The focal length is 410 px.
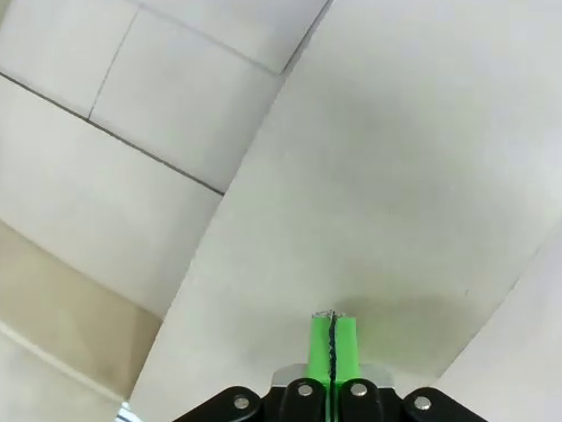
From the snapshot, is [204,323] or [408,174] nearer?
[408,174]

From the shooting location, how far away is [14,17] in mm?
257

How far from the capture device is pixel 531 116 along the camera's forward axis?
0.396ft

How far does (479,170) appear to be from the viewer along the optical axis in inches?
5.16

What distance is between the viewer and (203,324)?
19.4 cm

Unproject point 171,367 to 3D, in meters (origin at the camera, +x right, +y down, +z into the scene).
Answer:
(-0.061, 0.084, 0.207)

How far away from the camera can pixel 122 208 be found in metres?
0.300

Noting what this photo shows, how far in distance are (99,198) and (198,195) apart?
8.2 cm

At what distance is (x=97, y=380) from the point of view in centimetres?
23.8

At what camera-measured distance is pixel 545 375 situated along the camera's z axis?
1.088 feet

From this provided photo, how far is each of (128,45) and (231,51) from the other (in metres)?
0.076

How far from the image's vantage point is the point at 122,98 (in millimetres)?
275

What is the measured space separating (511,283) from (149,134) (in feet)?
0.815

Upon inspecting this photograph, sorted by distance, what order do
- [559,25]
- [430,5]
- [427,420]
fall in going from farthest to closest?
[430,5] → [559,25] → [427,420]

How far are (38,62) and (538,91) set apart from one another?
12.83 inches

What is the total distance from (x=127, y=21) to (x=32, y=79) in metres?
0.094

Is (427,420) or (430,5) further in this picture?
(430,5)

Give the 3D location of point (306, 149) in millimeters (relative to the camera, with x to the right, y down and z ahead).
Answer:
(10, -25, 162)

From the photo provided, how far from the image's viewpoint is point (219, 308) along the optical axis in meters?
0.188

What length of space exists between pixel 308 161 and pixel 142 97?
16.9 cm

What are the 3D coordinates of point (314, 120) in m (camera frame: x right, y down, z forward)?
(0.013, -0.036, 0.159)

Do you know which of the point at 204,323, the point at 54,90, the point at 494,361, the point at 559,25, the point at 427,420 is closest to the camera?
the point at 427,420

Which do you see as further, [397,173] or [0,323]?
[0,323]
